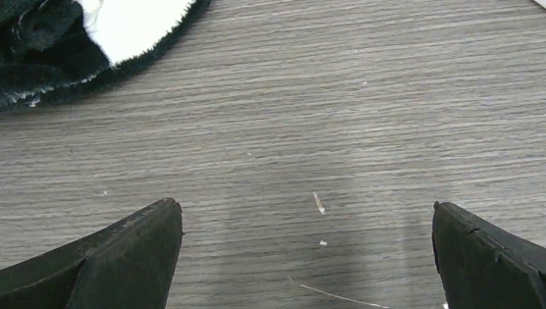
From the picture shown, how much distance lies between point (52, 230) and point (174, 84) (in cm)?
8.8

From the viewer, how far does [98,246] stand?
0.102m

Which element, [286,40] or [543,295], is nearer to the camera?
[543,295]

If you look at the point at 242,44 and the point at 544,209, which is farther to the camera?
the point at 242,44

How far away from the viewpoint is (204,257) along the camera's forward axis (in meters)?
0.185

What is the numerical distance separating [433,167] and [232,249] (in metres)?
0.095

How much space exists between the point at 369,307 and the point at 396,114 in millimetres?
87

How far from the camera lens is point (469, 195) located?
0.175 meters

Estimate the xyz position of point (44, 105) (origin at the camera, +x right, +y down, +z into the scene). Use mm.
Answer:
(-116, -25, 229)

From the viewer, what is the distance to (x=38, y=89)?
0.666 feet

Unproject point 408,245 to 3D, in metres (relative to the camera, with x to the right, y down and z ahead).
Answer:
(0.057, 0.038, 0.172)

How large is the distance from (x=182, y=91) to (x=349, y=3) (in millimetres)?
98

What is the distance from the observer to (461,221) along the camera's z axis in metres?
0.117

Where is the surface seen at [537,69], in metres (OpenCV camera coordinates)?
(0.126, -0.041, 0.190)

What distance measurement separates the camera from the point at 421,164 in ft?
0.601

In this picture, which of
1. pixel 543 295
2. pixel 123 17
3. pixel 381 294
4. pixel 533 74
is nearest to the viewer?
pixel 543 295

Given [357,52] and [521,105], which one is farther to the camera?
[357,52]

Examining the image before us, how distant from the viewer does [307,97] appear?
0.673 ft

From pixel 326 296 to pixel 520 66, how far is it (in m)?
0.141

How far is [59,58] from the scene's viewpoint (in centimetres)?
21.5

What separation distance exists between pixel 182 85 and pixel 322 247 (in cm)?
10.8

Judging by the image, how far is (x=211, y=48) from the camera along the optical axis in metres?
0.225

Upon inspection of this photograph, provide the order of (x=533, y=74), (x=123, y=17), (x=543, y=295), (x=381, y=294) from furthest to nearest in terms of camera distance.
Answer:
(x=123, y=17), (x=533, y=74), (x=381, y=294), (x=543, y=295)
